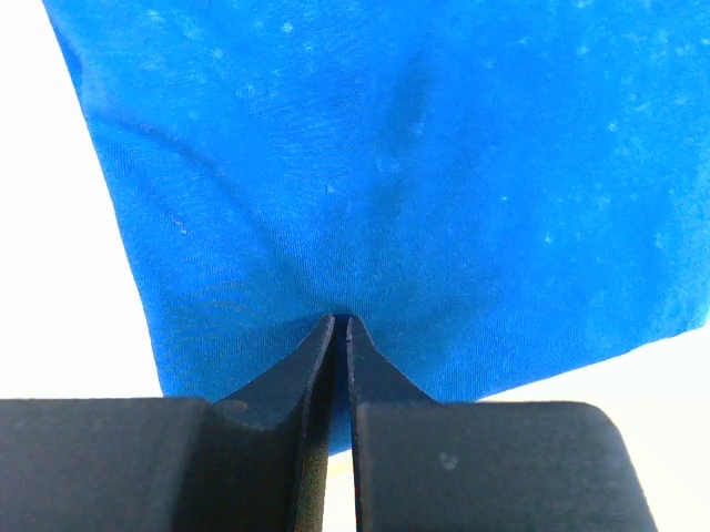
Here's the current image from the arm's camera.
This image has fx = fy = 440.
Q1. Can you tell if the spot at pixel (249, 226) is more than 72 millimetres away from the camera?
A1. Yes

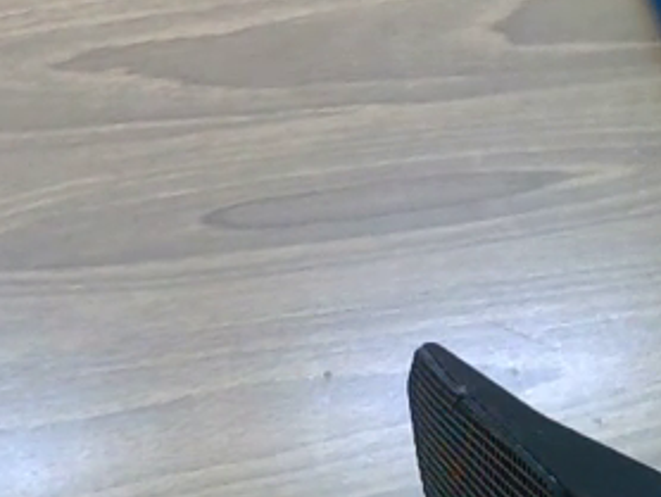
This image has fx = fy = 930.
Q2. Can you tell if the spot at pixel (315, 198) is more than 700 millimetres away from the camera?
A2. No

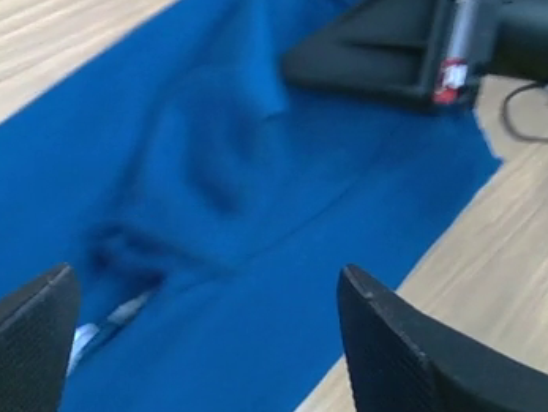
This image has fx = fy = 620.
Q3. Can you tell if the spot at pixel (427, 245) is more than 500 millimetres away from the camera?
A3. No

